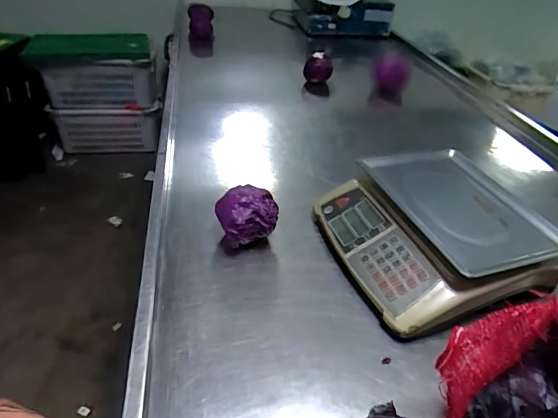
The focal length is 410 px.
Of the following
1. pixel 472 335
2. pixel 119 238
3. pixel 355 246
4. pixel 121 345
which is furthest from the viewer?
pixel 119 238

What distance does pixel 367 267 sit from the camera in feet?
2.26

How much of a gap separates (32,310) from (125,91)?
1.00m

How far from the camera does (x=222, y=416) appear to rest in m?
0.51

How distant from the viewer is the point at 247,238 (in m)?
0.73

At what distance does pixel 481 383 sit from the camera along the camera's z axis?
43.4cm

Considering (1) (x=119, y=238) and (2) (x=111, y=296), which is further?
(1) (x=119, y=238)

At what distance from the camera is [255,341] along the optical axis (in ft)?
1.95

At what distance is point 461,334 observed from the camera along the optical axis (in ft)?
1.40

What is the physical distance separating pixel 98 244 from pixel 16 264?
11.05 inches

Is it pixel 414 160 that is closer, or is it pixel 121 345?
pixel 414 160

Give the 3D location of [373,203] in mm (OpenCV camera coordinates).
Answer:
(182, -10, 786)

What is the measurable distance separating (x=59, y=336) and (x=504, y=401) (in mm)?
1342

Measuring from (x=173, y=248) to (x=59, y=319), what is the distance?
36.49 inches

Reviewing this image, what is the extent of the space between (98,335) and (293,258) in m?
0.99

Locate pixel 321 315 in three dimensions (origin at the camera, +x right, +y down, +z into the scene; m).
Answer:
(0.067, 0.168, 0.649)

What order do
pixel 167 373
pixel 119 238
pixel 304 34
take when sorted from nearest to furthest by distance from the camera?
1. pixel 167 373
2. pixel 119 238
3. pixel 304 34

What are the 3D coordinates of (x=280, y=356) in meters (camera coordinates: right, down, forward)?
(0.003, 0.206, 0.576)

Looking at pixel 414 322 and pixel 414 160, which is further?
pixel 414 160

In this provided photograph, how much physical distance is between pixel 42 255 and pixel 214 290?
1259 mm

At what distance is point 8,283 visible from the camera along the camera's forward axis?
1.50m

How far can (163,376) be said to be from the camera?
546 millimetres

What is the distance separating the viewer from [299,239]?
77.1 centimetres
